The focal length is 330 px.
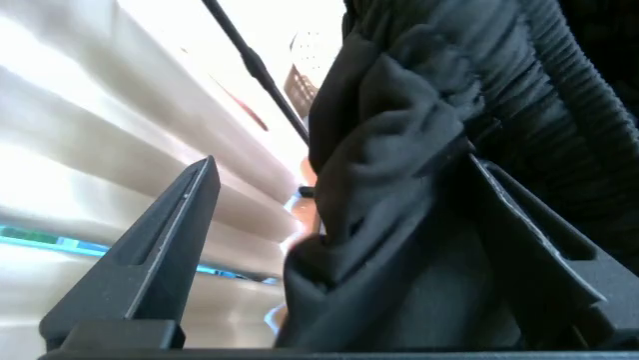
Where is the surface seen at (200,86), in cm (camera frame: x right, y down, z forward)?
(-26.2, -21.1, 73.5)

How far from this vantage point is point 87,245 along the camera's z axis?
53.3cm

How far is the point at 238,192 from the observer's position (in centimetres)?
91.1

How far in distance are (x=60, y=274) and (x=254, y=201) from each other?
54.7 centimetres

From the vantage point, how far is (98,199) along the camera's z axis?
0.558 meters

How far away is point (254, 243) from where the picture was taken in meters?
1.092

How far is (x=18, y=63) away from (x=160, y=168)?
0.281 metres

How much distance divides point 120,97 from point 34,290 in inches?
13.98

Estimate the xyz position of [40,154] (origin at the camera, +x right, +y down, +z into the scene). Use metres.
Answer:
(-0.408, -0.038, 0.480)

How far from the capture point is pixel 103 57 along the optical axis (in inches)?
21.86

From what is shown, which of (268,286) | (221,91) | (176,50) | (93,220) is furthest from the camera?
(268,286)

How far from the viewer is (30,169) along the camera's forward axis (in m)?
0.459

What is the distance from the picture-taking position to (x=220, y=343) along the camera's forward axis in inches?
35.64

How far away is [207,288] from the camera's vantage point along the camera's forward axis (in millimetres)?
833

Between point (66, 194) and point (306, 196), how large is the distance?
950 millimetres

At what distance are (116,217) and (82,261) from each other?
0.086 meters

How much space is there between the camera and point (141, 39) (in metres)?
0.589

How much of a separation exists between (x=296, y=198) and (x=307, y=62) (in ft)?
1.914

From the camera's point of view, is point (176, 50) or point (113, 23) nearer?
point (113, 23)

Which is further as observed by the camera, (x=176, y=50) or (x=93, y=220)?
(x=176, y=50)

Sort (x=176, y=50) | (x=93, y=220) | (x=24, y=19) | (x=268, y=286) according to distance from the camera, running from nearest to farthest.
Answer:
(x=24, y=19), (x=93, y=220), (x=176, y=50), (x=268, y=286)

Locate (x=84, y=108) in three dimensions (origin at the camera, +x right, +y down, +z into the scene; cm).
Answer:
(-35.2, -10.9, 49.2)
